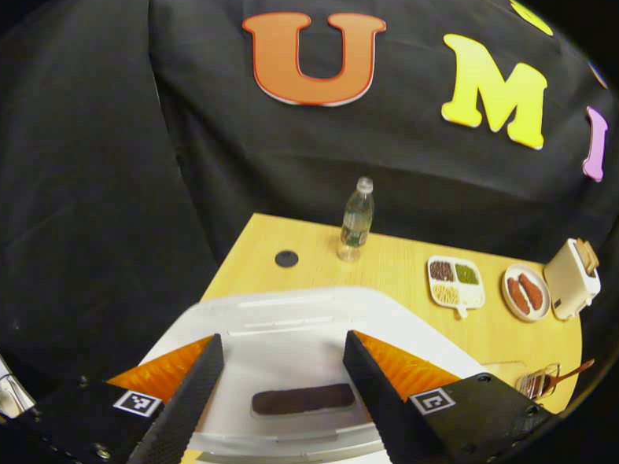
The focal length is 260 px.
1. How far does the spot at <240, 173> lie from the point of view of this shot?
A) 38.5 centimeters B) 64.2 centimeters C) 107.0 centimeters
B
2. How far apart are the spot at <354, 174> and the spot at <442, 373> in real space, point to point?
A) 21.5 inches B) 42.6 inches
A
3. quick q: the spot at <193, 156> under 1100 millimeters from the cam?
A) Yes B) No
A
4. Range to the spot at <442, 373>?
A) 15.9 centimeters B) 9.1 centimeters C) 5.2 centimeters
B
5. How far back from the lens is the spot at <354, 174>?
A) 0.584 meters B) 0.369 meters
A
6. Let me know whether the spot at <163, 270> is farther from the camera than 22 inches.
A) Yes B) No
A
